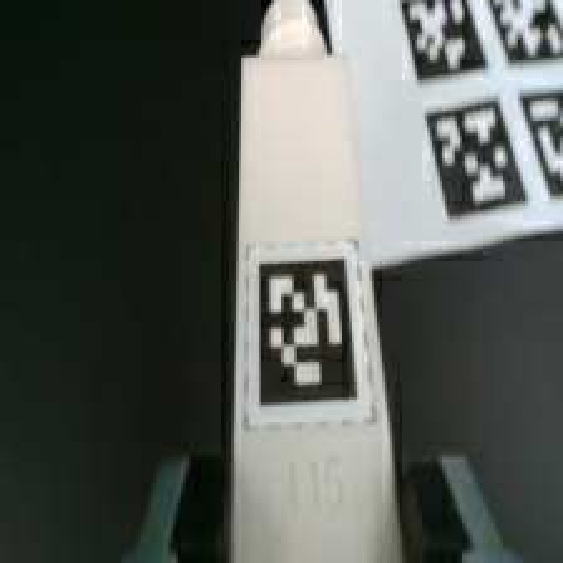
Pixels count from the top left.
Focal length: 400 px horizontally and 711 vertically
The z-distance from the camera to the spot at pixel column 496, row 189 is 9.3 inches.
The segment joining the spot at pixel column 453, row 26 and the spot at pixel column 496, row 189 has a length of 3.1 inches.
From the lens, the spot at pixel column 56, row 501 is about 7.4 inches away.
The distance from the camera to the spot at pixel column 426, row 79 is 10.2 inches.
Comparing the spot at pixel column 453, row 26 with the spot at pixel column 154, row 199, the nearer to the camera is the spot at pixel column 154, row 199.
